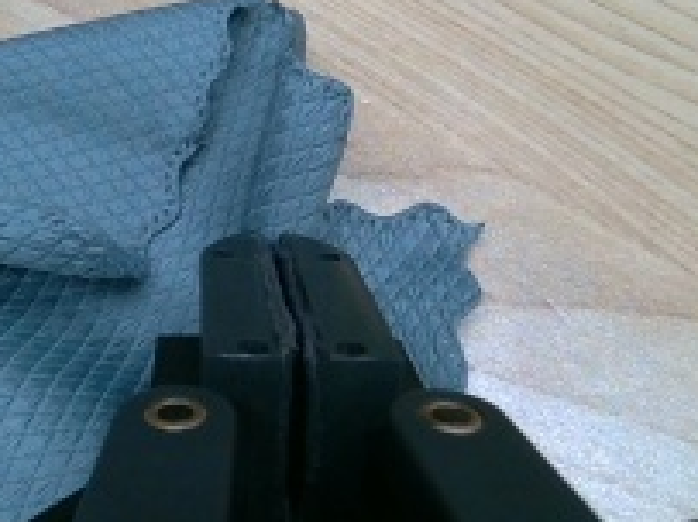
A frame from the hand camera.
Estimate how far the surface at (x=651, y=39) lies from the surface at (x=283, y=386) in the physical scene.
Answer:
around 11.4 cm
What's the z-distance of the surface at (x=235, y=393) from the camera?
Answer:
around 7.3 cm
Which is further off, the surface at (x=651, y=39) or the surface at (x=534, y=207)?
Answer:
the surface at (x=651, y=39)
